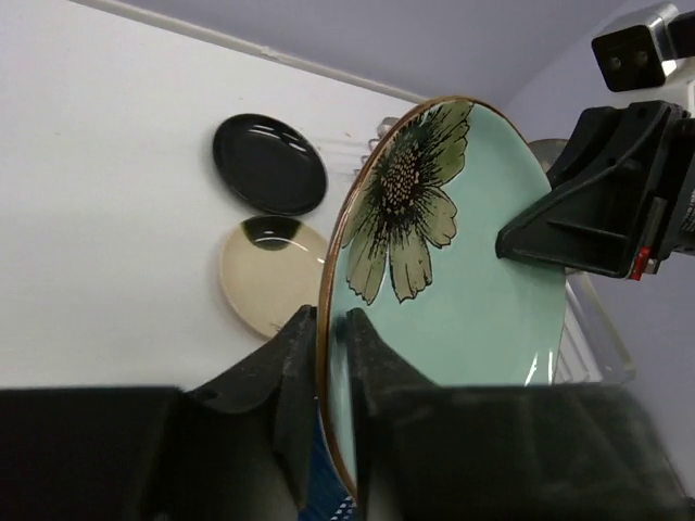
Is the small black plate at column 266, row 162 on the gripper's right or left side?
Left.

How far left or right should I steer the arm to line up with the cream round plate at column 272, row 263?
0.08 m left.

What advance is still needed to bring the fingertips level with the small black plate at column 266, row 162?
0.35 m.

